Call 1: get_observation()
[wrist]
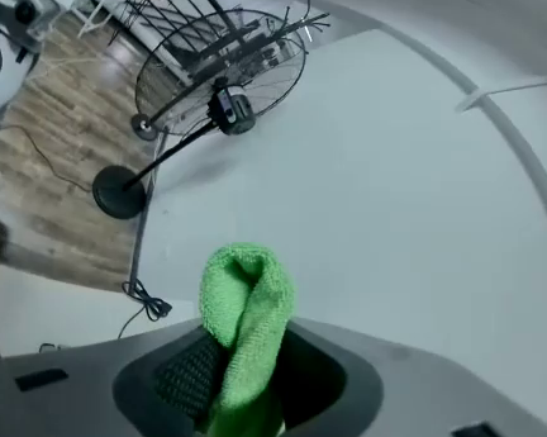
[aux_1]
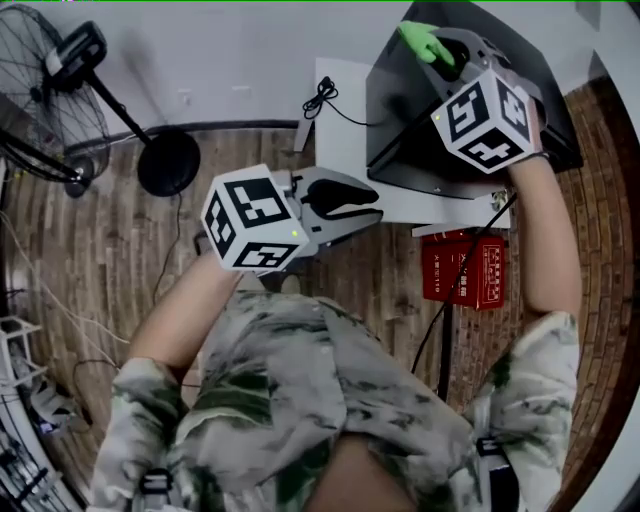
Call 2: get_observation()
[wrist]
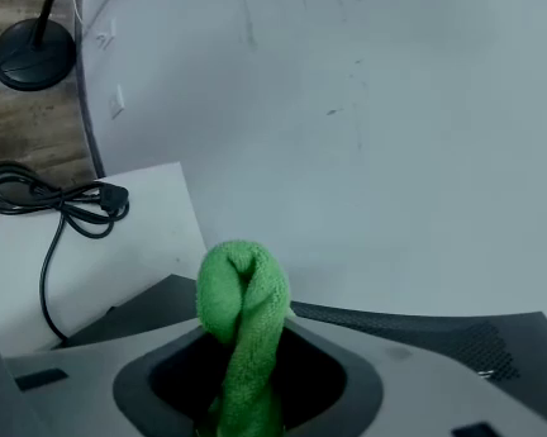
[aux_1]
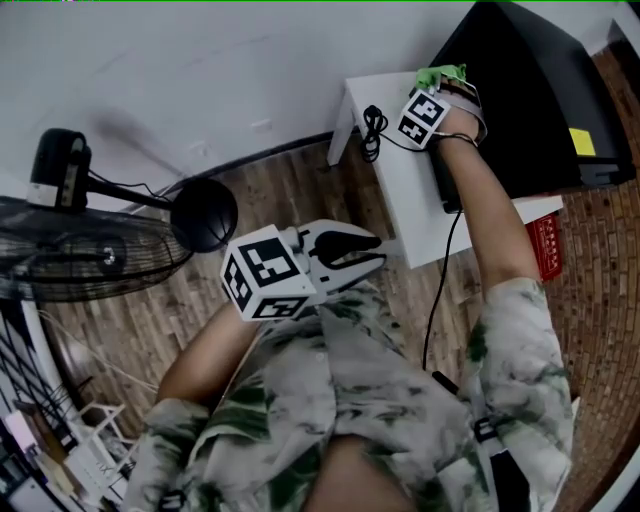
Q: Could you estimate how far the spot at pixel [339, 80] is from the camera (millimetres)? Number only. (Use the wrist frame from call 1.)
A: 975
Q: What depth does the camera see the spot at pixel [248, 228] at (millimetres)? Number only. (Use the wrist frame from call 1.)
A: 817
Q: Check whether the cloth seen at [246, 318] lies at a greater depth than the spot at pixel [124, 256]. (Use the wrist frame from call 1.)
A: no
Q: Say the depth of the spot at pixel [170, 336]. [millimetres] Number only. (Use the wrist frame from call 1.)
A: 70
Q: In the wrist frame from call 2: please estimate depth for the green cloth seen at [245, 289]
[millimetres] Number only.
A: 92
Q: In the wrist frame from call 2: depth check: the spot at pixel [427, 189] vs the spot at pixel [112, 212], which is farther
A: spot at pixel [427, 189]
